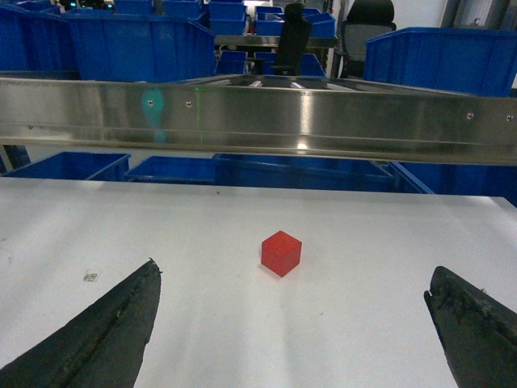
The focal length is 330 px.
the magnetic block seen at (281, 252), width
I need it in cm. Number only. 5.2
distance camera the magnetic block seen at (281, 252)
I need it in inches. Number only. 15.0
